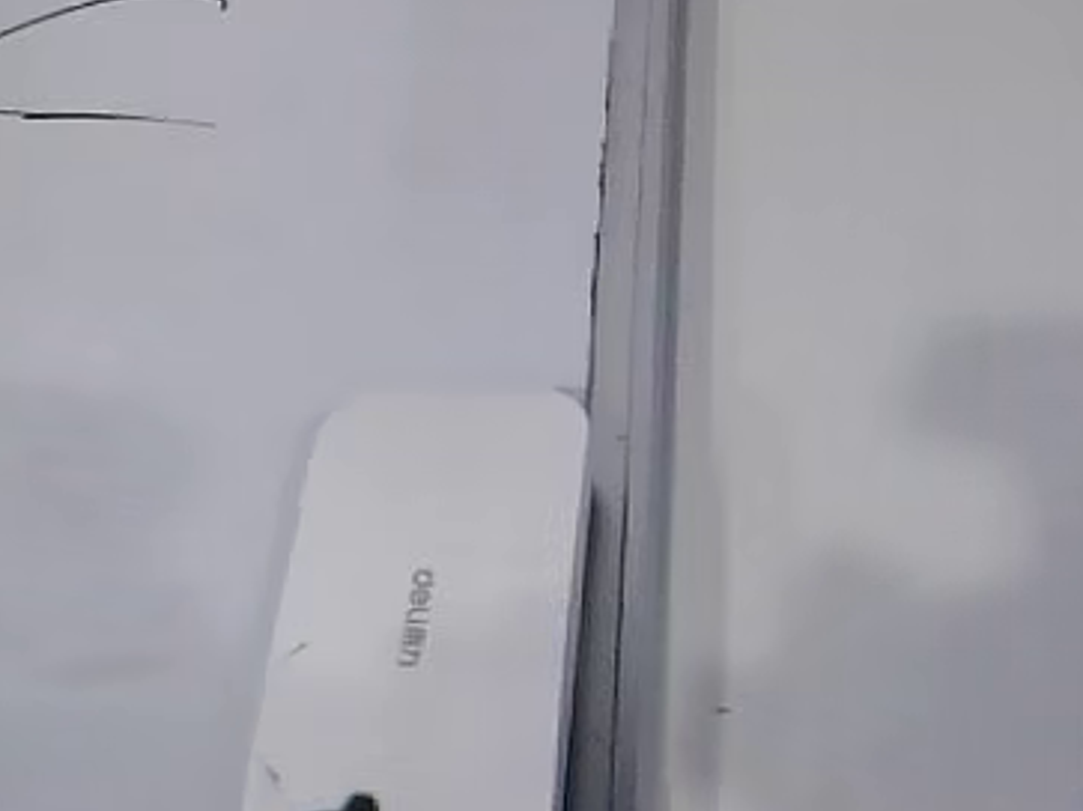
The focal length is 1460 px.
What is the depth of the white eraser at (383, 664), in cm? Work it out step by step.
Physical size ≈ 6.1 cm
Edges: (274, 654), (568, 683)
Size in the image = √((568 − 274)² + (683 − 654)²) = 295 px
Depth = focal length × physical size / size in the image = 1460 × 6.1 / 295 = 30.2 cm
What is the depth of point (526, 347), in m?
0.378
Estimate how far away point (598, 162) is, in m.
0.407
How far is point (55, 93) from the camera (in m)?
0.430
